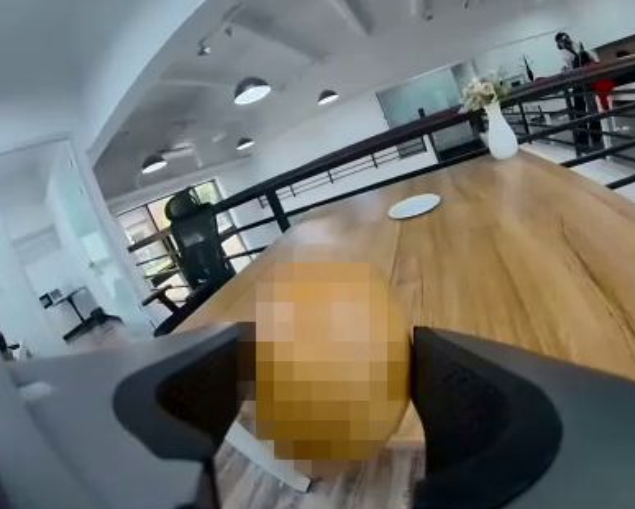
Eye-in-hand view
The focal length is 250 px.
Q1. How distant is the white vase near (501, 132) from the plate near (414, 207) in cm? Roughly is fine. Number only.
A1. 47

Q2. I need the depth offset of the plate near (414, 207) relative to the food near (330, 362), please. Use cm. Roughly is fine. Number only.
A2. 58

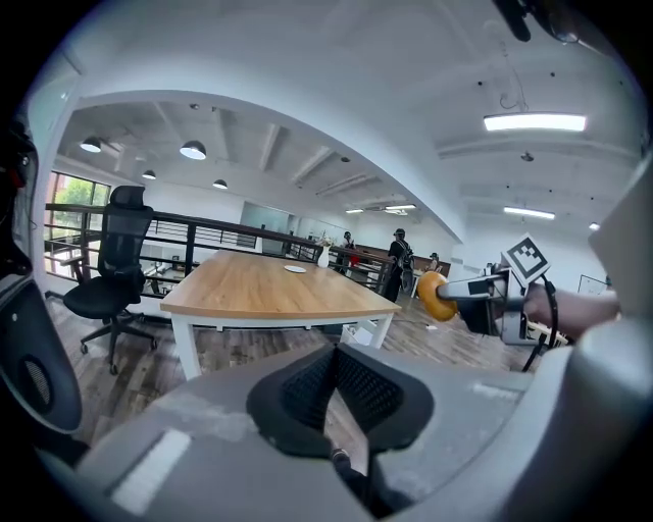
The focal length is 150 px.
Q3. How distant is the food near (436, 308) from the surface at (237, 131) in cm? Roughly is fine. Number only.
A3. 560

Q4. I need the depth offset of the surface at (237, 131) relative to the food near (436, 308), please. Use cm. Roughly is fine. Number only.
A4. 296

